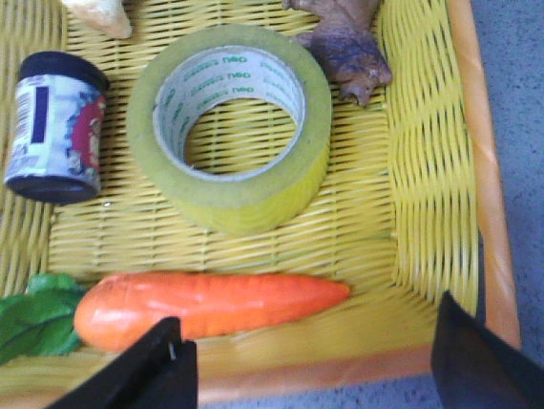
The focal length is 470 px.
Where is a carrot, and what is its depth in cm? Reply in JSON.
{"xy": [119, 310], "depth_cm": 23.3}
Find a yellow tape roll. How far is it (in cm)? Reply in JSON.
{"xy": [219, 64], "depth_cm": 27.4}
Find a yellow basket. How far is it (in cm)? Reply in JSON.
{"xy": [399, 212], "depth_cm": 27.9}
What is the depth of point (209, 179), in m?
0.240
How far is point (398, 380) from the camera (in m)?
0.264
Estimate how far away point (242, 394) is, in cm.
20.3
